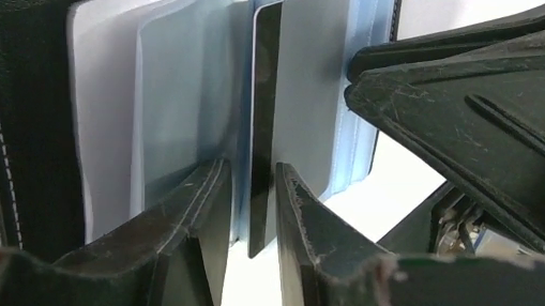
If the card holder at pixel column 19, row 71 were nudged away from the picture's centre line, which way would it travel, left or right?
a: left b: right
a: left
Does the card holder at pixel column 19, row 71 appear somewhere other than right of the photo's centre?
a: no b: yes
b: yes
